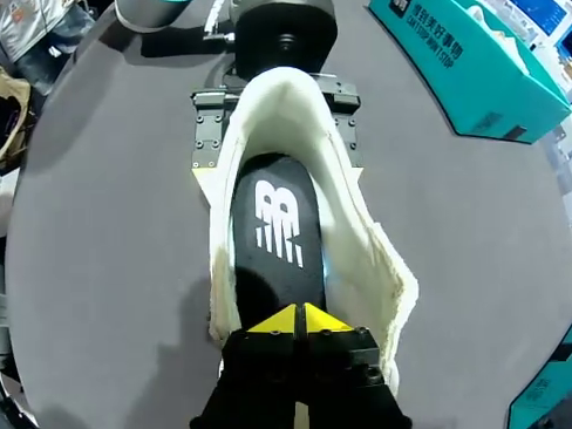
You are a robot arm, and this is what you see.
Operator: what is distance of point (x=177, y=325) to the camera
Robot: 169 millimetres.
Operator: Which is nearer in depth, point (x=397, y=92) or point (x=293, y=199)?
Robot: Point (x=293, y=199).
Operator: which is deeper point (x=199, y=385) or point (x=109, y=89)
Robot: Point (x=109, y=89).
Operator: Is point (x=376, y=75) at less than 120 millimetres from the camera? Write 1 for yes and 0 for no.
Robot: 0
